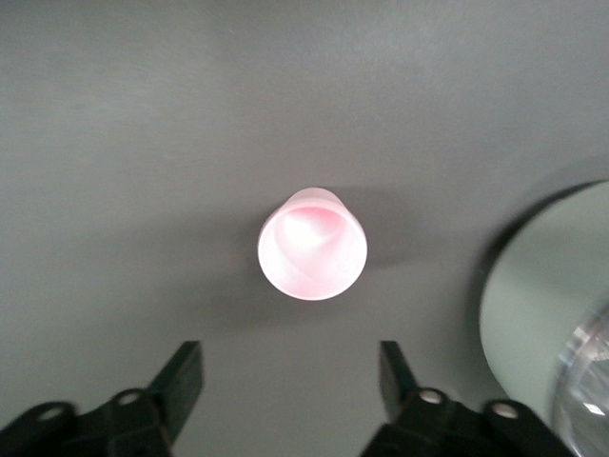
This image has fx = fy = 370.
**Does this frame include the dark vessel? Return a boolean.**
False

**Quick one: depth of the surface at (29, 194)?**
13.4 inches.

**Give the pixel coordinates of a pink cup.**
(311, 244)

**Give the pixel coordinates of a pale round vessel.**
(543, 287)

